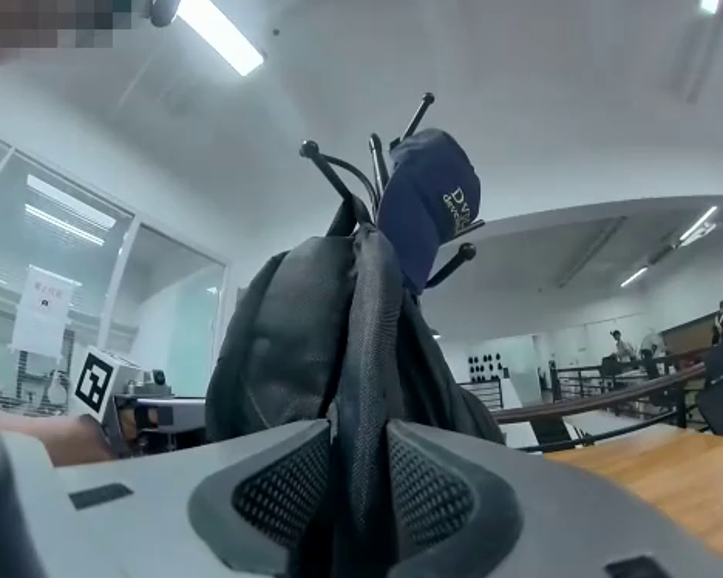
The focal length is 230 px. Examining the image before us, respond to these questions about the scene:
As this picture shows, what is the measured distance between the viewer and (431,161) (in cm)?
25.2

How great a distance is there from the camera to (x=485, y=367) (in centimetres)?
645.0

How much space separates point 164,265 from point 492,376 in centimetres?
787.5

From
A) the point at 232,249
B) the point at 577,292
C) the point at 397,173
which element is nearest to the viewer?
the point at 397,173

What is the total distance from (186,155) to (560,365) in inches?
338.06

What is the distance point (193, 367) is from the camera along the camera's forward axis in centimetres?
185.4

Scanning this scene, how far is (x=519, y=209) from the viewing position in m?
1.42

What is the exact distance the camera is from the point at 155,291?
1550 mm

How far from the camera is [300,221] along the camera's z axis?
2.28 metres

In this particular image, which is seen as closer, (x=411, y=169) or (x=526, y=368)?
(x=411, y=169)

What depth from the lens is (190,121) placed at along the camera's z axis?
153.1cm

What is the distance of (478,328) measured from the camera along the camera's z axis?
18.555 ft

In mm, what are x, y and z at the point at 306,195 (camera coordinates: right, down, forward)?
(-595, -1029, 2455)

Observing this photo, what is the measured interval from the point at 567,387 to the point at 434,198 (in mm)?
7663

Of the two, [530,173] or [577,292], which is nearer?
[530,173]

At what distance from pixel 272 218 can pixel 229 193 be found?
1.793 ft

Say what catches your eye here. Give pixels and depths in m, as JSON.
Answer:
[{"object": "blue cap", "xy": [428, 197], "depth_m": 0.239}]

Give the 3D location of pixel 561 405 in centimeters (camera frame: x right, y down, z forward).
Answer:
(105.5, 58.9, 91.1)
